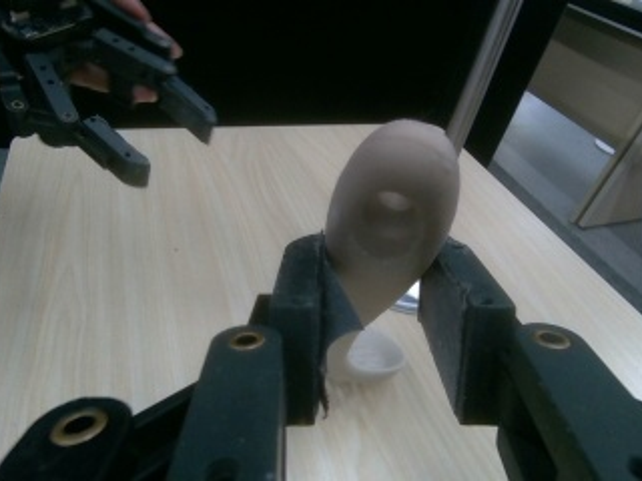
What's the range from the camera to the point at (522, 345)? Answer in cm. Round it.
7 centimeters
For this image, determine the depth of the bowl seen at (366, 355). Answer in cm. Round it.
34 centimeters
Is the point at (544, 235) nearer than 30 centimeters to the camera or not?
no
what is distance between the point at (460, 381) and the bowl seen at (366, 355)
Answer in cm. Round it.
27 centimeters
Which is closer to where the photo was taken from, the point at (460, 381) or the point at (93, 229)?
the point at (460, 381)
Tell me if the point at (346, 251) is beyond 5 centimeters from the camera.
yes
What distance is the point at (434, 111) from the camera at? Answer in cm. Round it.
157 centimeters
